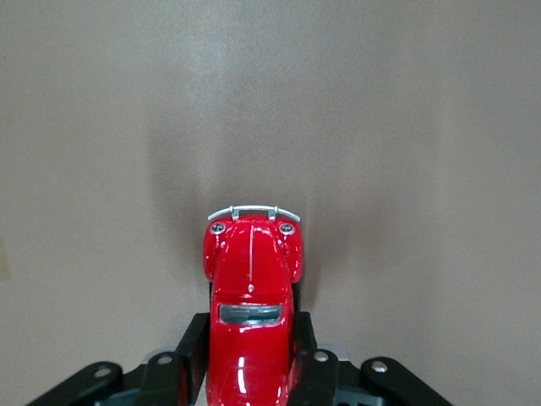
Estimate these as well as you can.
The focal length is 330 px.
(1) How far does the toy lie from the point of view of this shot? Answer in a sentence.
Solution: The toy sits about 13.4 cm away.
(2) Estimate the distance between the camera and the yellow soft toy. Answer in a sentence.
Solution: I can't see the yellow soft toy here.
